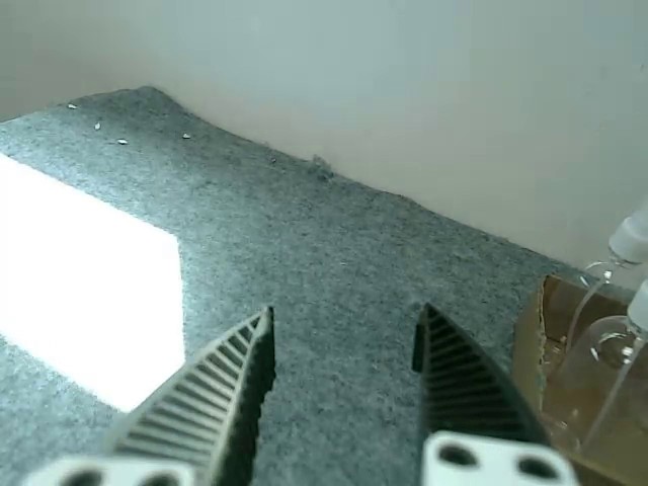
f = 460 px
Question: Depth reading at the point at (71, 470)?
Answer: 7 cm

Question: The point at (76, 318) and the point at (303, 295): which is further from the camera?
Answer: the point at (303, 295)

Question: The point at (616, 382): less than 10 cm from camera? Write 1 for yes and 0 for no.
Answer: 0

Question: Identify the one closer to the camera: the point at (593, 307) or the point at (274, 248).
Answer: the point at (593, 307)

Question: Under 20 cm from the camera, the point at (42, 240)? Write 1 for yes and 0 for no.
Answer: 0

